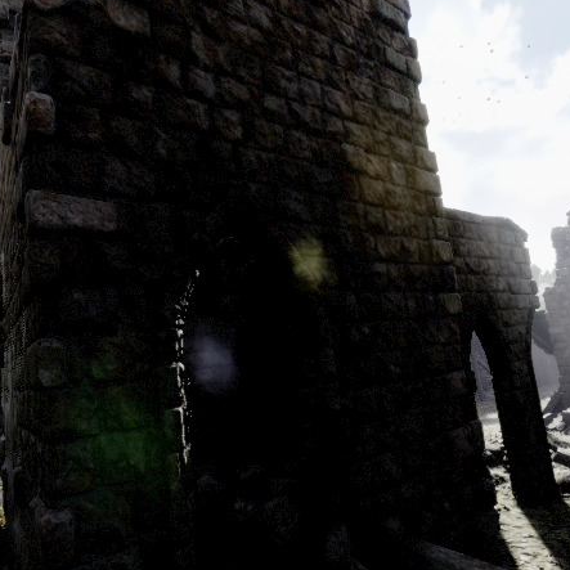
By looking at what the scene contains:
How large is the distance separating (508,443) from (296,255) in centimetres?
795

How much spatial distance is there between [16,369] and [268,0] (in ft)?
18.8

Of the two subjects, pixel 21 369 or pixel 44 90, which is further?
pixel 21 369

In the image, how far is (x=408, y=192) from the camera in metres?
6.63

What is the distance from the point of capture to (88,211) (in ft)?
11.5

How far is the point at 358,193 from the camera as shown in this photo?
587cm

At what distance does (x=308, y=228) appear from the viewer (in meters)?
5.13

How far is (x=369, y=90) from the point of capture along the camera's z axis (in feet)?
21.5

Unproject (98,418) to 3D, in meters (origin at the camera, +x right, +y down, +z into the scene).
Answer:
(-1.52, 1.09, 3.23)

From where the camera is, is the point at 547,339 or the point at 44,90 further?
the point at 547,339

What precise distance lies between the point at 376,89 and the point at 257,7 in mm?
2226

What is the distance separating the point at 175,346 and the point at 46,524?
164 cm

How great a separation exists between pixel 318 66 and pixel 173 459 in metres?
5.36

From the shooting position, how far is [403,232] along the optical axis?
633 cm

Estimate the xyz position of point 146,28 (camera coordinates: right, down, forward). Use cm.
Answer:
(-142, -258, 425)

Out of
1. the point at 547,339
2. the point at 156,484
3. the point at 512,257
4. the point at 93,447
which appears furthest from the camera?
the point at 547,339

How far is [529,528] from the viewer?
7900 mm

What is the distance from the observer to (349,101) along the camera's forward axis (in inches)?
243

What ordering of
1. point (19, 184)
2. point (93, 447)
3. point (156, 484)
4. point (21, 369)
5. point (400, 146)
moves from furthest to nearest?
point (400, 146), point (21, 369), point (19, 184), point (156, 484), point (93, 447)

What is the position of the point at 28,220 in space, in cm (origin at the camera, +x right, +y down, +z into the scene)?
(-207, -51, 326)

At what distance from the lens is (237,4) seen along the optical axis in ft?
17.0

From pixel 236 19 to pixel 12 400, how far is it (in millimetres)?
5777
